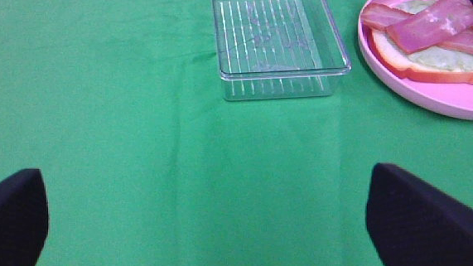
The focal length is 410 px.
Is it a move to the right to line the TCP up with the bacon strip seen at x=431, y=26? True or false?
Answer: True
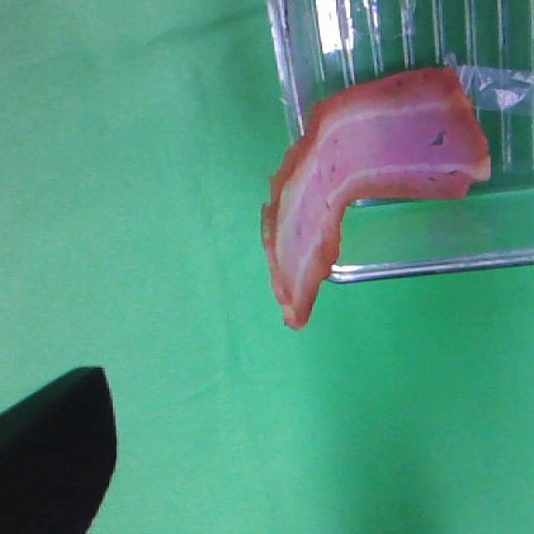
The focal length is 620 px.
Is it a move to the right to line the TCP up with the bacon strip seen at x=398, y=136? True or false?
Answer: True
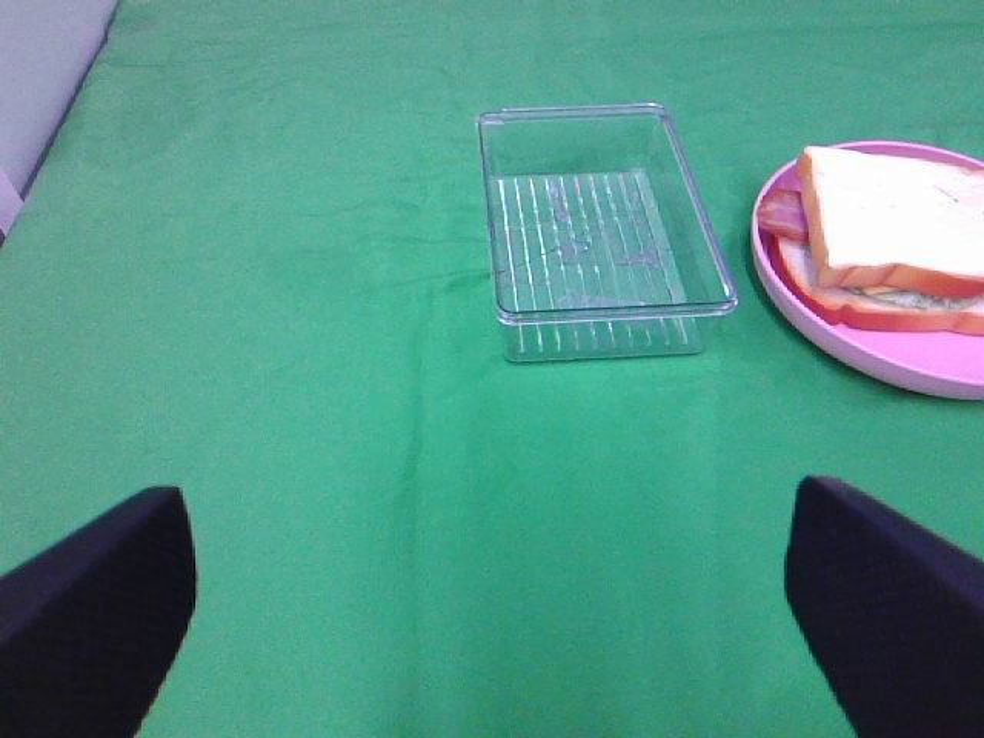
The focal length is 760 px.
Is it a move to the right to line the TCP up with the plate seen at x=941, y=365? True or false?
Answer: True
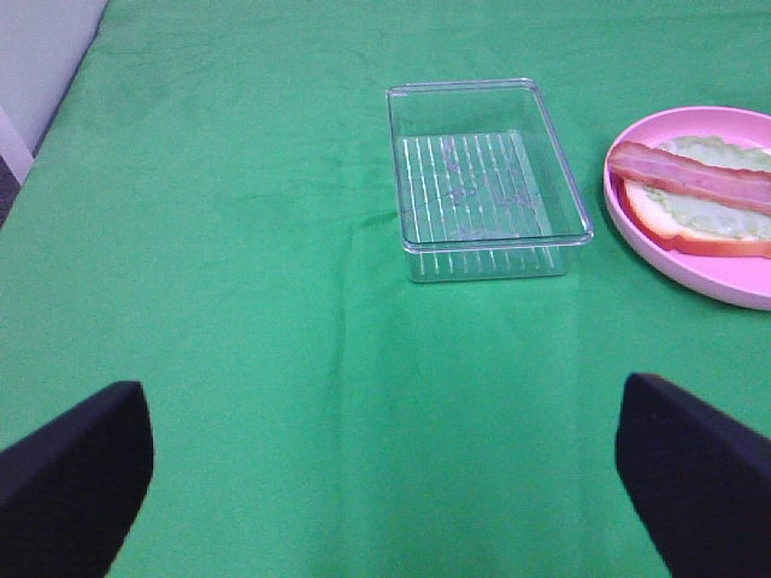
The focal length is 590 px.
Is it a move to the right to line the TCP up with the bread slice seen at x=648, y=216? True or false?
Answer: True
